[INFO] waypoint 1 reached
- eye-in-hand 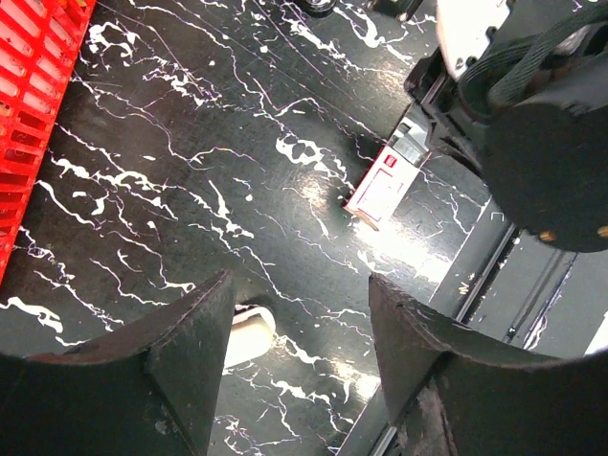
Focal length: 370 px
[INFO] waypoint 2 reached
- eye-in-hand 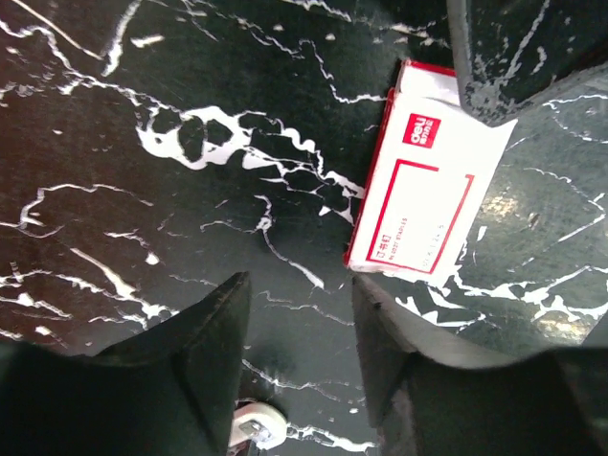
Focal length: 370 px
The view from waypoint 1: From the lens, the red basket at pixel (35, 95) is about 11.0 inches away.
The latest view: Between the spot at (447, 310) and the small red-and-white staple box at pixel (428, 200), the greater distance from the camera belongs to the spot at (447, 310).
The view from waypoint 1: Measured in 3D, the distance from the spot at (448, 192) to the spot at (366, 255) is 3.9 inches.
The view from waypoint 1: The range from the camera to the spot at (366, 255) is 13.8 inches.
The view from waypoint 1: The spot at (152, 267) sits 13.2 inches from the camera.
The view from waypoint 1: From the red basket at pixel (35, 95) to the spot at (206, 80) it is 5.2 inches.
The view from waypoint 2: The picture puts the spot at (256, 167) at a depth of 5.7 inches.
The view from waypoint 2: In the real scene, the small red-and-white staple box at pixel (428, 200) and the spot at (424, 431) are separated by 3.3 inches, point to point.
